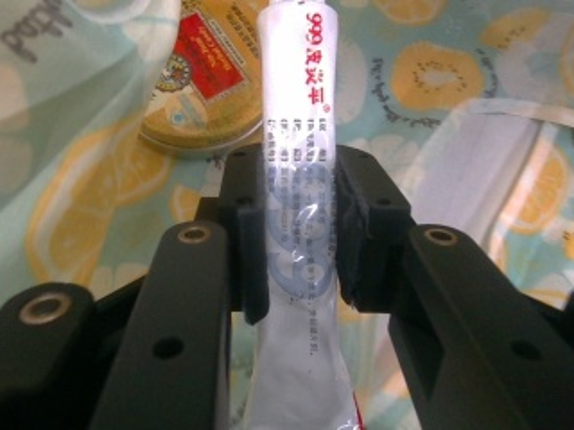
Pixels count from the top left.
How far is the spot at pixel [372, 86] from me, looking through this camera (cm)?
roughly 19.2 centimeters

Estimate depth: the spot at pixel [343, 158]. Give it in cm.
roughly 9.5 centimeters

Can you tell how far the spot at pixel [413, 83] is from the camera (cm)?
roughly 19.7 centimeters

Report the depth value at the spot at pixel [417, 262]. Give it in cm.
roughly 7.1 centimeters

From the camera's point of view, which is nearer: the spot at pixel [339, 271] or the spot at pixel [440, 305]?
the spot at pixel [440, 305]

